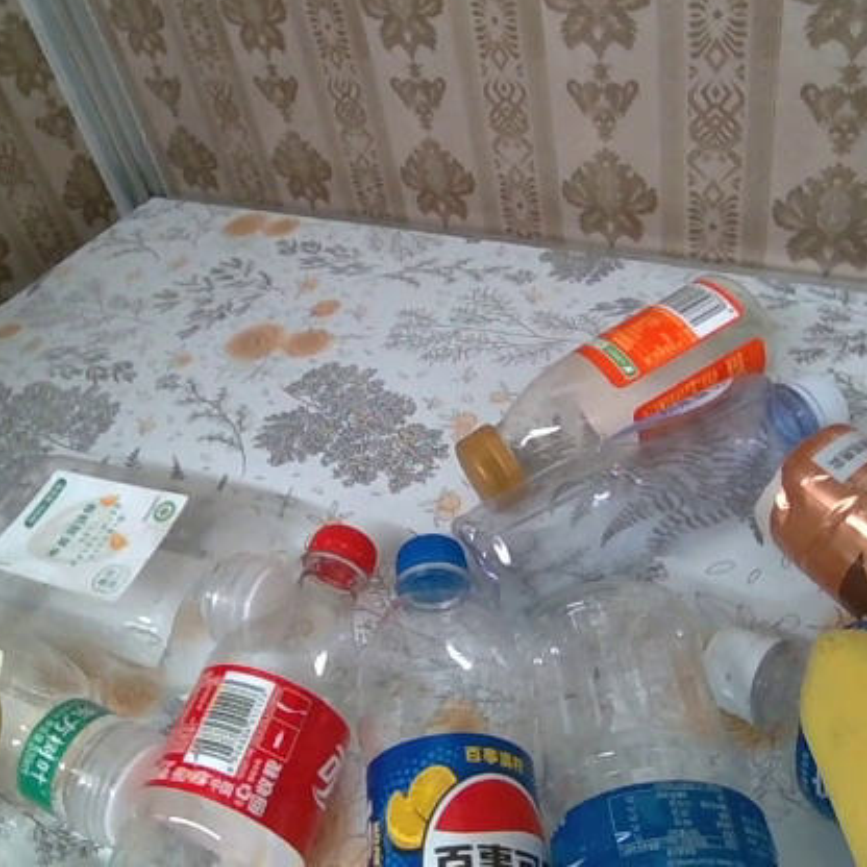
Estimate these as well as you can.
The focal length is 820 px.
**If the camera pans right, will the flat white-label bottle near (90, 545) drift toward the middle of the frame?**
No.

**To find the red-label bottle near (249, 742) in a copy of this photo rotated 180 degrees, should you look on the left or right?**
Right.

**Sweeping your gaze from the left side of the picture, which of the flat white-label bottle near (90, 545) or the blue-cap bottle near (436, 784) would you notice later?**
The blue-cap bottle.

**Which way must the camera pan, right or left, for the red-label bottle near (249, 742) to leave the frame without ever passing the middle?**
Right.

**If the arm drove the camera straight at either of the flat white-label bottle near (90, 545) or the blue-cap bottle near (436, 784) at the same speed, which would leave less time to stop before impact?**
The blue-cap bottle.

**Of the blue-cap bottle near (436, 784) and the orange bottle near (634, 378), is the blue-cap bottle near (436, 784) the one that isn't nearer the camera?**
No.

